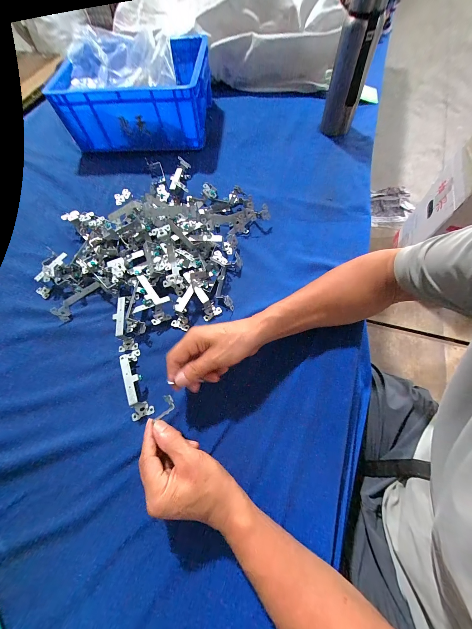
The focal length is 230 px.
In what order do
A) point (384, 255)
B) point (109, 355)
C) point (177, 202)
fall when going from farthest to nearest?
1. point (177, 202)
2. point (109, 355)
3. point (384, 255)

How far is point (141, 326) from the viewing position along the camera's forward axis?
1.283 ft

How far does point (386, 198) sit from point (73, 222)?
1619mm

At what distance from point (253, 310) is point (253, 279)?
2.45 inches

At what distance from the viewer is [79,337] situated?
0.400 m

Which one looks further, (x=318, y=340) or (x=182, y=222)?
(x=182, y=222)

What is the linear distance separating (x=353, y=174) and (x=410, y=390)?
46.0 cm

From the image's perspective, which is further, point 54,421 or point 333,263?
point 333,263

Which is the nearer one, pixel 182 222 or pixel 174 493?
pixel 174 493

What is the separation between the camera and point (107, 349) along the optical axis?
1.275 ft

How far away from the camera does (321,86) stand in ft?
2.042

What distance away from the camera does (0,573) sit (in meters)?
0.278

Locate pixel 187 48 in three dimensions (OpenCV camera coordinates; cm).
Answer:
(-10.9, -59.4, 51.2)

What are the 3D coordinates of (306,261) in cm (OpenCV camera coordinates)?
(13.2, -10.0, 42.8)

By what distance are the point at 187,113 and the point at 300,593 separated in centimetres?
76.7

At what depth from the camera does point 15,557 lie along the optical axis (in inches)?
11.13

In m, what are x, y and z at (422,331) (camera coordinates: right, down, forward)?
(0.776, 0.071, 0.958)

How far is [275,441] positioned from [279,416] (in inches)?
1.36

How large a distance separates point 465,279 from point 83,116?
2.483 ft

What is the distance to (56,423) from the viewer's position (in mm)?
340

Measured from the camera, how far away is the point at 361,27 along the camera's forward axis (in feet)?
1.346

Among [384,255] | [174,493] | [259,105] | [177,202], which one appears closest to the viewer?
[174,493]

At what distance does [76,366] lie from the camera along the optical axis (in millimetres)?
381
